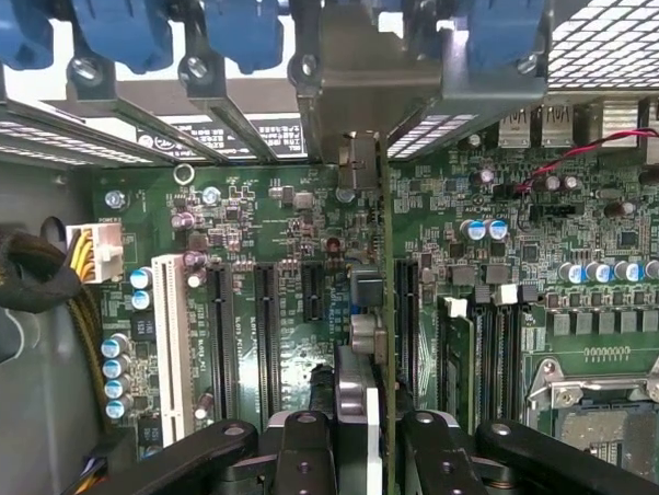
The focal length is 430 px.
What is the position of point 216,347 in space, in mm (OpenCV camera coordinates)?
(-50, 44, 191)

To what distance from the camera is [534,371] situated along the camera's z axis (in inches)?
7.80

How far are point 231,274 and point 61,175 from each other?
3.14 inches

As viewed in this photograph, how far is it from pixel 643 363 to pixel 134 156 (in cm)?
23.9

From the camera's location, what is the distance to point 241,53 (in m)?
0.072

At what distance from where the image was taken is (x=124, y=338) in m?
0.190

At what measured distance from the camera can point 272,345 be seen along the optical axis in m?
0.192

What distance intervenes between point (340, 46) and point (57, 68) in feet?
0.169

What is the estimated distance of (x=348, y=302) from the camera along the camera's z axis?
0.633 feet

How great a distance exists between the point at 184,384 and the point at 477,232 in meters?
0.142

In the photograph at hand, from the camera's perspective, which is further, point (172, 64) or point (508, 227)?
point (508, 227)

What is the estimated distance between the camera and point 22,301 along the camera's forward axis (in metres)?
0.131

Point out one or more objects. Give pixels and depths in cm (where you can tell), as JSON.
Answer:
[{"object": "gpu", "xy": [380, 310]}, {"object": "green motherboard", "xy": [256, 233], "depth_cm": 19.0}, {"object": "processor socket", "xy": [608, 409], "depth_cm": 19.7}]

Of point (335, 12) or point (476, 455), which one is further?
point (476, 455)

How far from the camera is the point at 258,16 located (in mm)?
68

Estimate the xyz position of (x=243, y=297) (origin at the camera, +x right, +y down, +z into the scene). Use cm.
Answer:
(-3.8, 2.2, 19.2)

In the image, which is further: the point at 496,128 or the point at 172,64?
the point at 496,128

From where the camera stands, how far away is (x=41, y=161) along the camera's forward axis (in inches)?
5.85
